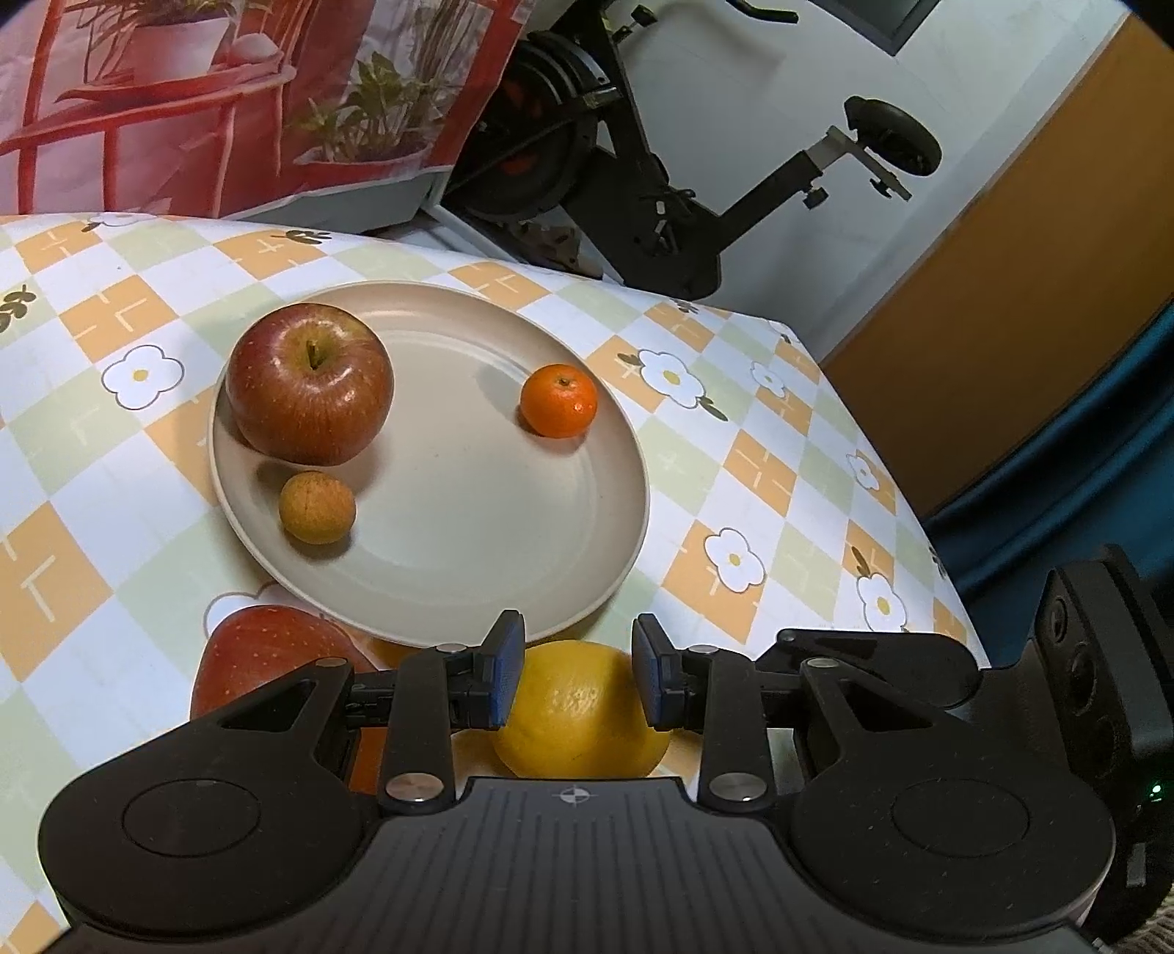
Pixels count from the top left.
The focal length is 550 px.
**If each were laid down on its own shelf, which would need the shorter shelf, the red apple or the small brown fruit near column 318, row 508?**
the small brown fruit

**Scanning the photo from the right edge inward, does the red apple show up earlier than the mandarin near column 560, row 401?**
no

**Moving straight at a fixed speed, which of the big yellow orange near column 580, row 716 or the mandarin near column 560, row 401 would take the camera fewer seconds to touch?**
the big yellow orange

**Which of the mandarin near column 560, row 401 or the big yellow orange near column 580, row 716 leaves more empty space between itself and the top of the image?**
the big yellow orange

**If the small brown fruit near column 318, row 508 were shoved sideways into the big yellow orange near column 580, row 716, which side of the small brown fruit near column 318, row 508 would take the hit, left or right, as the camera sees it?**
right

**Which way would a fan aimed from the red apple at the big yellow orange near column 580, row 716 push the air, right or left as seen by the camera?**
right

